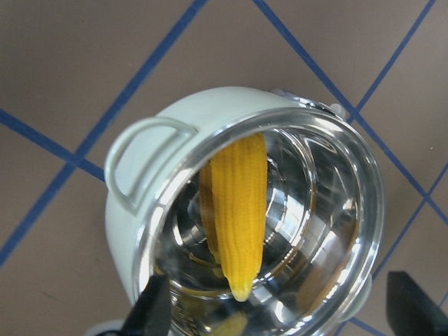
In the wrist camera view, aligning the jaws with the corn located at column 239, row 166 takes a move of 0.019 m left and 0.032 m up.
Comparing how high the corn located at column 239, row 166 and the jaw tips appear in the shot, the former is higher.
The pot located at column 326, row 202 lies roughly 0.229 m from the fingertips.
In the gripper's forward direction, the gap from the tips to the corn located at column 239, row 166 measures 0.148 m.
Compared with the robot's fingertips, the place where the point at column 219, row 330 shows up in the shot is lower.
